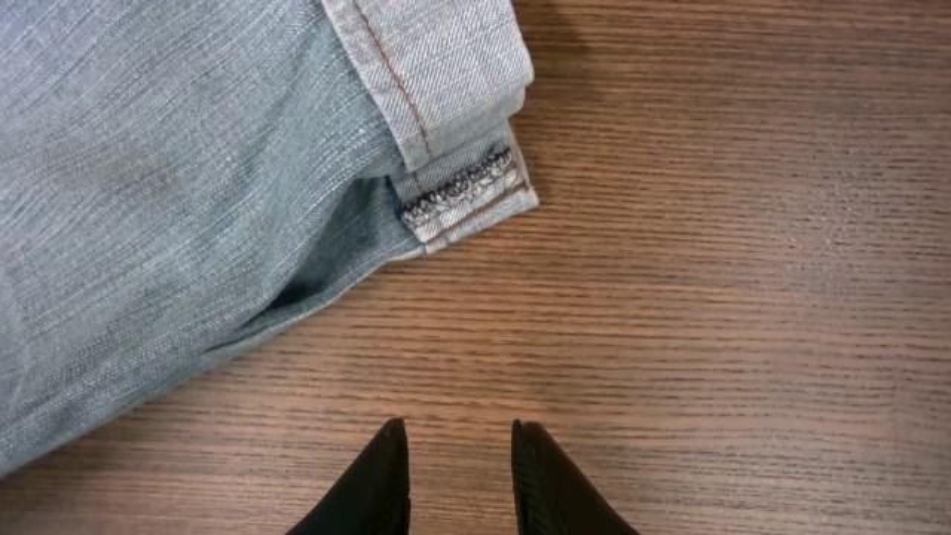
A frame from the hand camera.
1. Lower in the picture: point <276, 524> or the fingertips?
Point <276, 524> is lower in the picture.
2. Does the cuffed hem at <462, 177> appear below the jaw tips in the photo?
No.
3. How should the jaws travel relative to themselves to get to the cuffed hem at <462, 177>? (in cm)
0.2 cm to the left, 4.0 cm up and 5.1 cm forward to reach the cuffed hem at <462, 177>.
